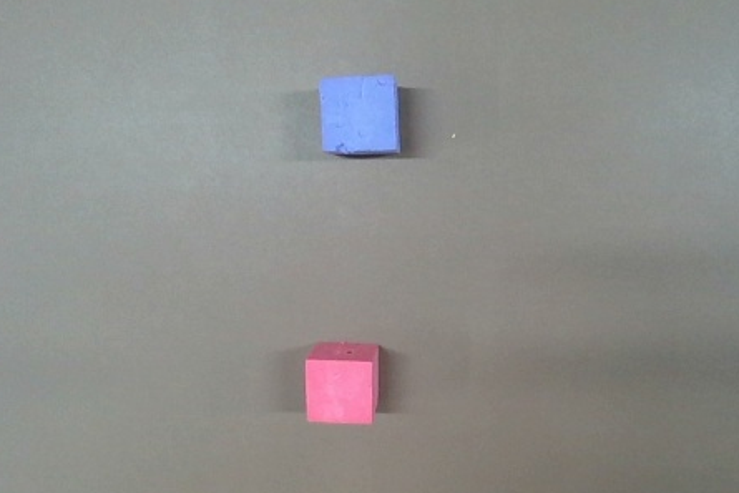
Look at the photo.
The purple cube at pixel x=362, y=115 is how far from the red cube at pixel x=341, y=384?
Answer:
That's roughly 22.9 cm.
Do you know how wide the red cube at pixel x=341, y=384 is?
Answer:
Probably around 6.7 cm.
